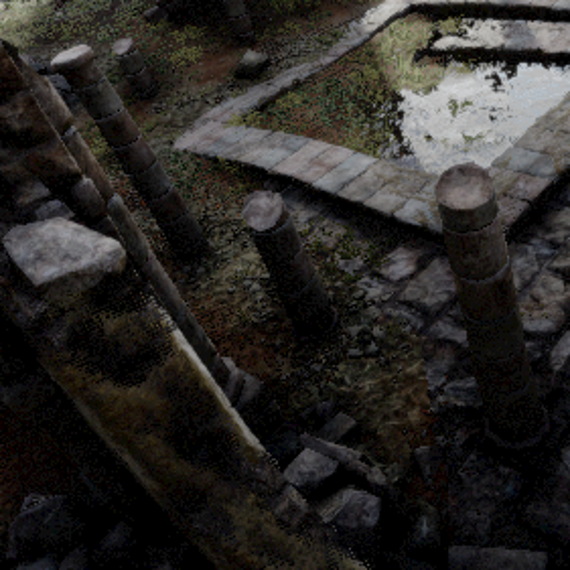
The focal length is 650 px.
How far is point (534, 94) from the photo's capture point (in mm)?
12972

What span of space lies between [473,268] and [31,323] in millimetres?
3281

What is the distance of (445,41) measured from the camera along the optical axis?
16736 mm

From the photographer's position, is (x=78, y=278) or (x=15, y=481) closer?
(x=78, y=278)

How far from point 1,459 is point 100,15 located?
55.1 feet

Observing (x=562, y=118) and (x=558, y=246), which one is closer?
(x=558, y=246)

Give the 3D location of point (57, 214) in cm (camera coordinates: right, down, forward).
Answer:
(-150, -51, 479)

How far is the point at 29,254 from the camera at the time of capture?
4333 millimetres

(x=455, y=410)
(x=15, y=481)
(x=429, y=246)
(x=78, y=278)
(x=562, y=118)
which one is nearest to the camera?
(x=78, y=278)

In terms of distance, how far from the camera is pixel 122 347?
4.53 metres

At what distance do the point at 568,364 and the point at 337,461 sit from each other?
9.80 ft

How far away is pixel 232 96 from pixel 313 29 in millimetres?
3869

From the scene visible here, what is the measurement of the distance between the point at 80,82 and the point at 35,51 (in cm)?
1237

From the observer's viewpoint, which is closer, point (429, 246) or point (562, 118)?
point (429, 246)

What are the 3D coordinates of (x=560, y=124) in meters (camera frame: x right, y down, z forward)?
(4.92, -2.85, 10.69)

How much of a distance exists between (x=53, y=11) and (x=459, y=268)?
71.5ft

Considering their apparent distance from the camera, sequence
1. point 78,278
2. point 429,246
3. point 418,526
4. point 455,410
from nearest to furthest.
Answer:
point 78,278, point 418,526, point 455,410, point 429,246

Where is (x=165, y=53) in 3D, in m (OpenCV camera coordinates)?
(-3.29, -6.75, 19.27)

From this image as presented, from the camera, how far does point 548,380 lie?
7.37 meters

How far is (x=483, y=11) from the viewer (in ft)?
53.8

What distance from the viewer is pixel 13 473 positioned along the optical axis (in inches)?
358

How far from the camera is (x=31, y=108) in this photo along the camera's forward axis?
15.7 ft

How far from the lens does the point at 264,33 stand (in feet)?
62.6
